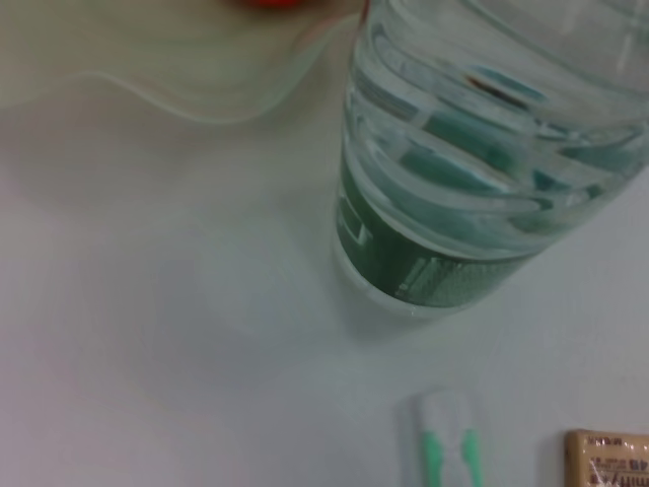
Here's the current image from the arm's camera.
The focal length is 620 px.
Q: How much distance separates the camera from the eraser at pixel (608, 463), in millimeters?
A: 190 mm
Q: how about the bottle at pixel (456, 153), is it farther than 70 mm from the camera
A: yes
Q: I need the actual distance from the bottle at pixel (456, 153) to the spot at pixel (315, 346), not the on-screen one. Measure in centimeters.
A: 11.7 cm
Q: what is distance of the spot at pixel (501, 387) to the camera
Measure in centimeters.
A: 20.4 cm
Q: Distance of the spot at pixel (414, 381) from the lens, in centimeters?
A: 20.5 cm
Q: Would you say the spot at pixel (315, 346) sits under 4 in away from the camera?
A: no
